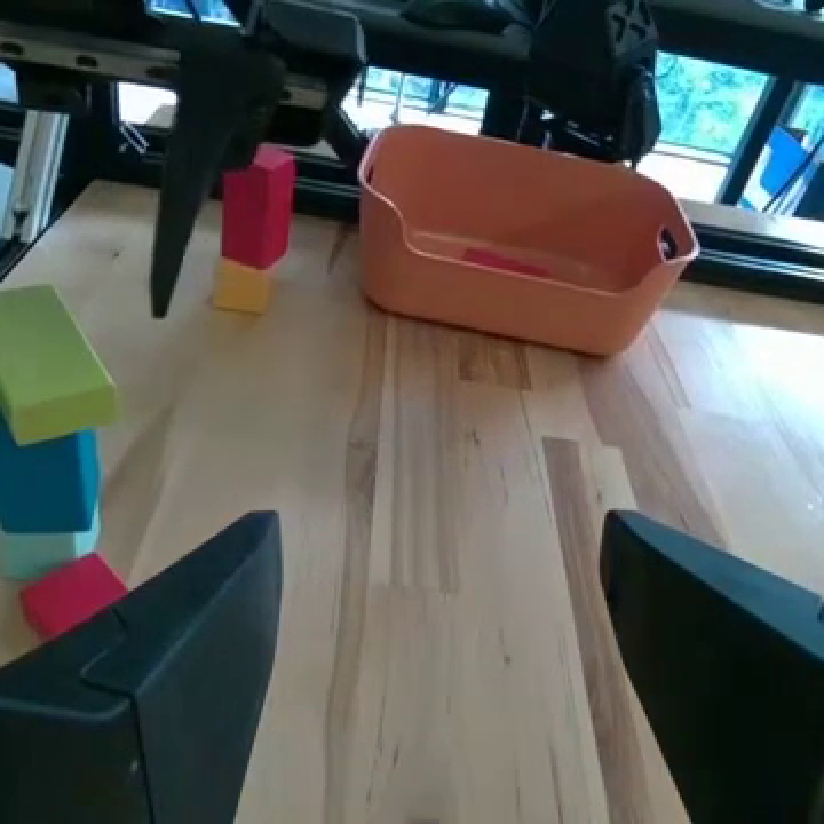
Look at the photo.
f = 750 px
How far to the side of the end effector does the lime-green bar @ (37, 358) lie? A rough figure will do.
The left/right displacement of the lime-green bar @ (37, 358) relative to the tool tip is 113 mm left.

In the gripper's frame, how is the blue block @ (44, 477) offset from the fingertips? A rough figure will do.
The fingertips will meet the blue block @ (44, 477) after a gripper-frame move of 122 mm left, 50 mm down and 125 mm forward.

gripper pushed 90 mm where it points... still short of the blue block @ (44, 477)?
Yes.

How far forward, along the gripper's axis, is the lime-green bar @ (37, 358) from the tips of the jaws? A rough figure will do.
Looking down the gripper's axis, the fingertips are behind the lime-green bar @ (37, 358) by 116 mm.

